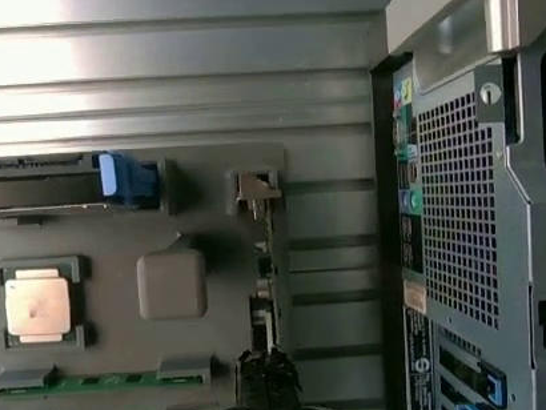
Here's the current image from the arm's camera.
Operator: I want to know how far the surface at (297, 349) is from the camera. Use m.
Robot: About 0.376m.
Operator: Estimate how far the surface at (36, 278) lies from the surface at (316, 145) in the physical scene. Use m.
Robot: About 0.212m.
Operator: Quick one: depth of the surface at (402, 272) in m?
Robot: About 0.363m.
